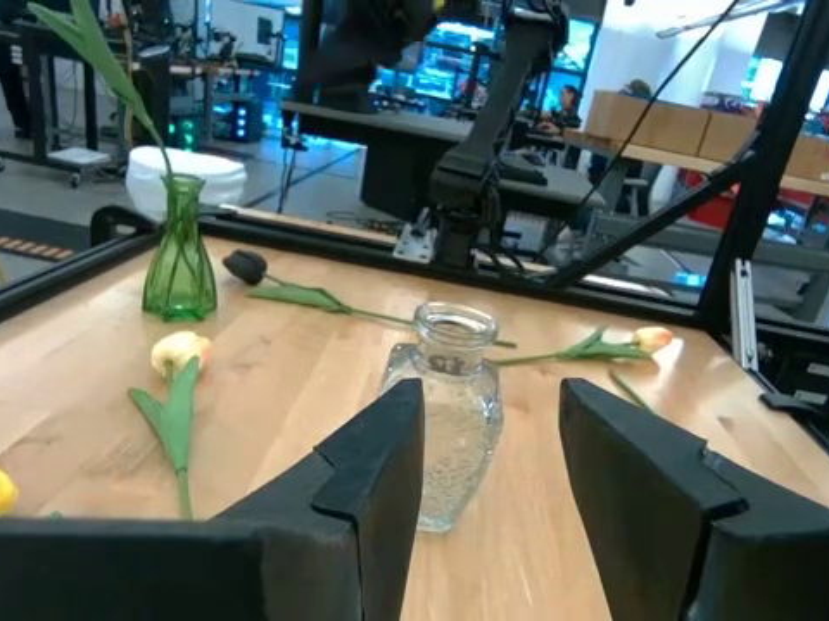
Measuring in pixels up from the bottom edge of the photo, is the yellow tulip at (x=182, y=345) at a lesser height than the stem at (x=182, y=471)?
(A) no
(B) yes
A
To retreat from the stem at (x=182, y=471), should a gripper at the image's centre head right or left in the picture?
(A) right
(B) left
A
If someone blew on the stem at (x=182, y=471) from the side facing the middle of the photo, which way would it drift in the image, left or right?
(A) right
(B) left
B
